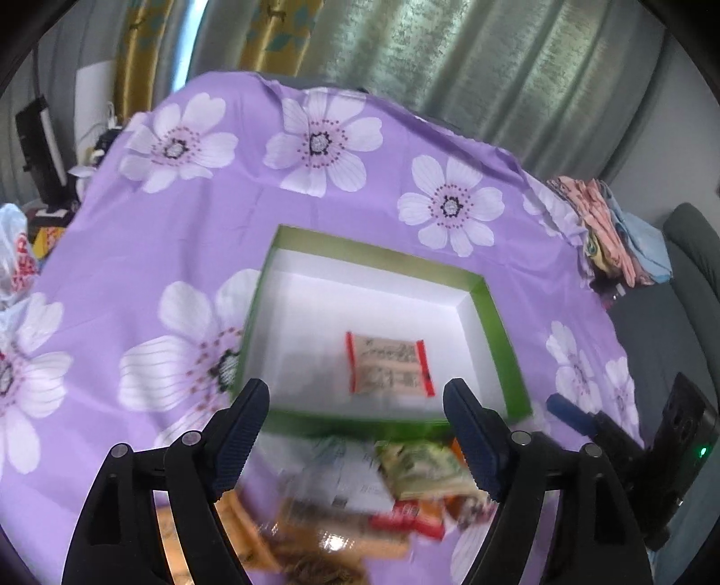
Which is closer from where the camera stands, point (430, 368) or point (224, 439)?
point (224, 439)

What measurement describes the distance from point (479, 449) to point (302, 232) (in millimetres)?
267

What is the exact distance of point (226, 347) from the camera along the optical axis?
0.808ft

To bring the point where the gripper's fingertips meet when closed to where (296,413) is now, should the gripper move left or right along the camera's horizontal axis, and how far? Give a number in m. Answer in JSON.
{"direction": "left", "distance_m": 0.039}

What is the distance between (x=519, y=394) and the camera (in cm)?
24.1

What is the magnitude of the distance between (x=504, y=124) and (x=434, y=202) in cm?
70.1

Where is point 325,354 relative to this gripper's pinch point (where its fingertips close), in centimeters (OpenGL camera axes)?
(-3.3, -1.3, -15.0)

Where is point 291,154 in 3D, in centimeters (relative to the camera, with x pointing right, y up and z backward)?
(-12.3, 28.4, -44.9)

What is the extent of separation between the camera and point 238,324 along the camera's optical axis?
266 mm

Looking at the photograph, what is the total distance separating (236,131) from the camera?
0.412 m

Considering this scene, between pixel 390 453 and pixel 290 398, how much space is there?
0.338 ft

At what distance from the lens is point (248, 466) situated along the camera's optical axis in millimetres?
187

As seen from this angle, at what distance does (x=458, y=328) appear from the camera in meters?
0.368

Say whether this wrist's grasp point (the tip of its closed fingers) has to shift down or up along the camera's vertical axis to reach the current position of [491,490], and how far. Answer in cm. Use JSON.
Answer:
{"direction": "down", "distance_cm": 2.0}

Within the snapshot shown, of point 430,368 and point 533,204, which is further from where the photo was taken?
point 533,204

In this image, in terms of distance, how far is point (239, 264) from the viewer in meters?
0.315

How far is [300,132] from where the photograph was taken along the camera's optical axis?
0.418m

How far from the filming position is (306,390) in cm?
24.9

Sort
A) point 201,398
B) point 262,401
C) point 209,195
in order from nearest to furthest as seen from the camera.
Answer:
point 262,401
point 201,398
point 209,195

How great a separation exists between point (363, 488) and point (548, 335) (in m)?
0.445

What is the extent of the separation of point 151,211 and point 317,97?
348mm

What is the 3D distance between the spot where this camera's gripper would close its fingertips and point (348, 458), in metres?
0.081

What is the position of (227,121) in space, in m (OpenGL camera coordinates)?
(-0.247, 0.352, -0.397)

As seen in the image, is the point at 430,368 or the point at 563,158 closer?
the point at 430,368

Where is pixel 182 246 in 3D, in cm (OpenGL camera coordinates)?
(-21.7, 7.5, -28.8)

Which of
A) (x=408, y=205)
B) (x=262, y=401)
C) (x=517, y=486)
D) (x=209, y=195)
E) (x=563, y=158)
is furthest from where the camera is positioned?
(x=563, y=158)

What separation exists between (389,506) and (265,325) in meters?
0.208
